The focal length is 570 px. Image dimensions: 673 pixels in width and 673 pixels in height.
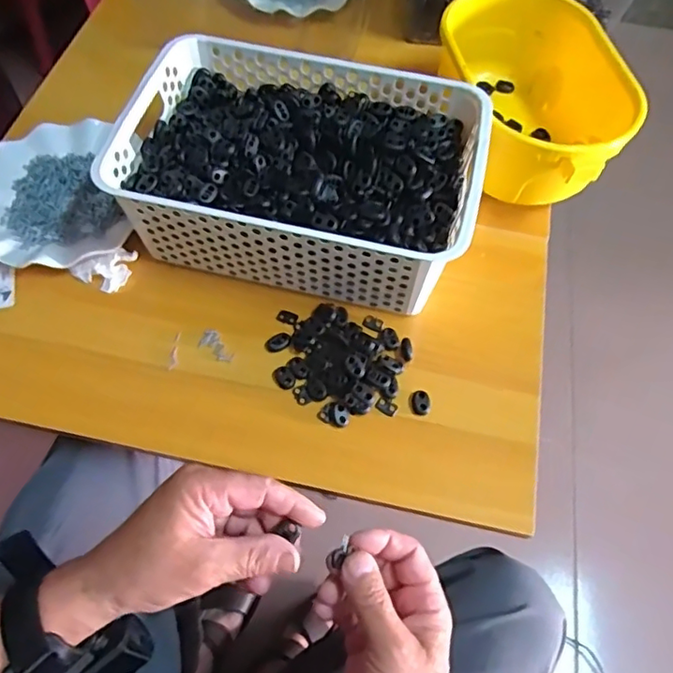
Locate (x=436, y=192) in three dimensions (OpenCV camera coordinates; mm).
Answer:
(88, -128, 508)

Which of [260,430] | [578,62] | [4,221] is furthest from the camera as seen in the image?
[578,62]

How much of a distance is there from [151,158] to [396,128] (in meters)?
0.226

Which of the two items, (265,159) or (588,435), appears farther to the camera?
(588,435)

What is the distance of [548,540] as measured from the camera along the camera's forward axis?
931 mm

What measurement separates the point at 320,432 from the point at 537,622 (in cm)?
23.1

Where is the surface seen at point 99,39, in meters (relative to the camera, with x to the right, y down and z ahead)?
(-0.303, -0.380, 0.735)

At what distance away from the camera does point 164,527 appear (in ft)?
1.092

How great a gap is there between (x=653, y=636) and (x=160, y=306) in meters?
1.118

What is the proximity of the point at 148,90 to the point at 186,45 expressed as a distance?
0.236 ft

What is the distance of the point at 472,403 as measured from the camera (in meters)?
0.493

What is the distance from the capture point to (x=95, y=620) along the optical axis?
1.081 feet

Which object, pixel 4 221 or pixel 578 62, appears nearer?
pixel 4 221

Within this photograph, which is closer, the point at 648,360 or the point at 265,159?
the point at 265,159

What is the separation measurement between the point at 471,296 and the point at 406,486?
0.197 meters

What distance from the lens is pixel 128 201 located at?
0.471 m

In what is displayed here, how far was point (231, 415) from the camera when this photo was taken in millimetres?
489

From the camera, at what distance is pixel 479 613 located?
468 mm

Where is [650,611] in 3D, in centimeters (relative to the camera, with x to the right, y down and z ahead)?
(60.4, 53.0, 110.5)

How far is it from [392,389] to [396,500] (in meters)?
0.092

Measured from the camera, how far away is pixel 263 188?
1.697 feet

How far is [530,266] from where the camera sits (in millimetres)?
572

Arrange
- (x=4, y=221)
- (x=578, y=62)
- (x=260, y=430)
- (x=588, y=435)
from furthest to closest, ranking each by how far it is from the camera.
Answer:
1. (x=588, y=435)
2. (x=578, y=62)
3. (x=4, y=221)
4. (x=260, y=430)
